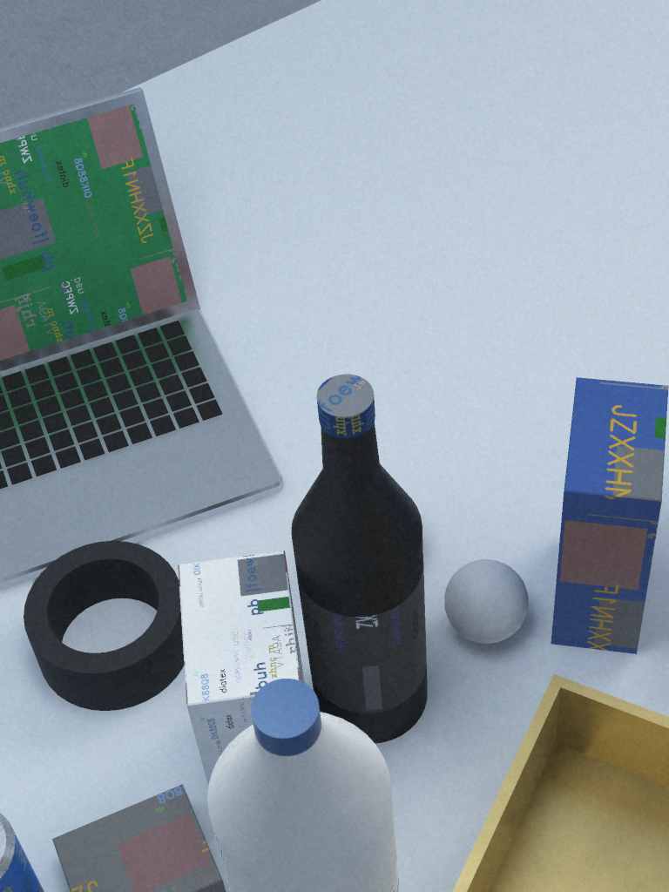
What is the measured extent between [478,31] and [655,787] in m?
0.819

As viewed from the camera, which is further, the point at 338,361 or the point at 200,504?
the point at 338,361

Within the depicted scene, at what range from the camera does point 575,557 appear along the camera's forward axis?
37.83 inches

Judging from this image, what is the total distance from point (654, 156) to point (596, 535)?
0.539 m

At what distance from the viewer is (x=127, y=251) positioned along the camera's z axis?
3.987ft

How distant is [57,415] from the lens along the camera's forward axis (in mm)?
1189

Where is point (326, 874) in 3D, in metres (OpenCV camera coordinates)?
(-0.004, 0.196, 0.700)

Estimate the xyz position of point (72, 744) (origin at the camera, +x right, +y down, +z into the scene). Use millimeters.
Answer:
(-174, 199, 1016)

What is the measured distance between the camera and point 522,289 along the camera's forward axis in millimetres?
1263

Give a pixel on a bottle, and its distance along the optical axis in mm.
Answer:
[302, 800], 684 mm

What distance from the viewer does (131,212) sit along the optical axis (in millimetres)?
1203

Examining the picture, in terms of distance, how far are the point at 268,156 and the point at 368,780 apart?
807mm

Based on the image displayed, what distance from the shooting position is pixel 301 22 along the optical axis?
1524mm

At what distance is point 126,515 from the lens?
112.2 cm

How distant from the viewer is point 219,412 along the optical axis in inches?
46.45

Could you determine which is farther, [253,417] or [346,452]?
[253,417]

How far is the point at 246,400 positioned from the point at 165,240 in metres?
0.145

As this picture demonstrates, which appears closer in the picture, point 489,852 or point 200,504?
point 489,852
